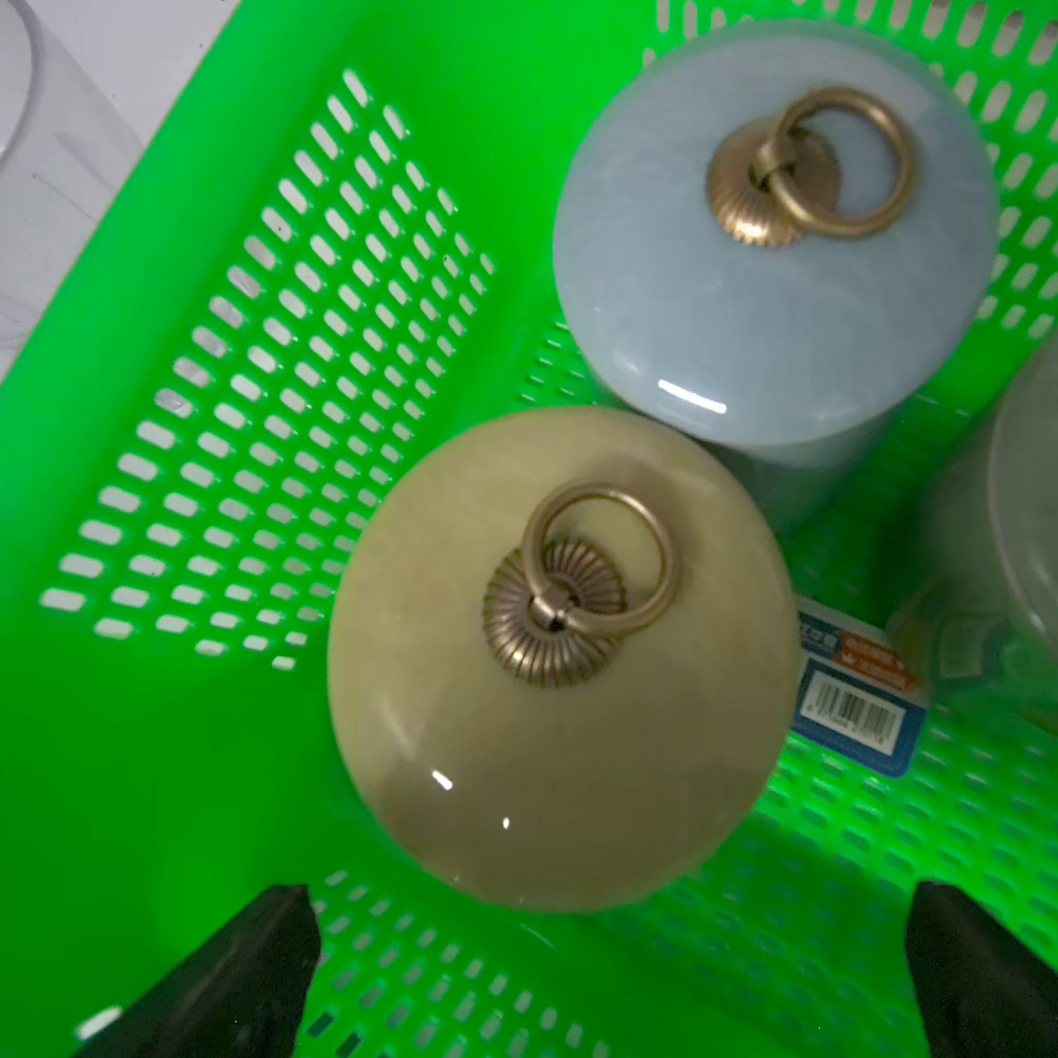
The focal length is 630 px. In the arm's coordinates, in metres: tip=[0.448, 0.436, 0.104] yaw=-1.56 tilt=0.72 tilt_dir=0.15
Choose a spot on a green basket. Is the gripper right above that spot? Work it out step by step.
Green basket: pixel (80, 771)
Spot straight below the gripper: (606, 918)
Gap right in the image ≈ -0.104 m
Gap up in the image ≈ 0.017 m
Image right, in the arm's axes = (cos(yaw), sin(yaw)) = (cos(-1.56), sin(-1.56)) = (0.011, -1.000)
Image up, in the arm's axes = (-sin(yaw), cos(yaw)) = (1.000, 0.011)
Move = gap right * image right + gap up * image up = -0.104 * (0.011, -1.000) + 0.017 * (1.000, 0.011) = (0.016, 0.104) m
New position = tip + move = (0.448, 0.436) + (0.016, 0.104) = (0.464, 0.540) m
Distance to move = sqrt(0.016^2 + 0.104^2) = 0.105 m
Lined up (within 0.02 m)? 0.105 >= 0.02, so no
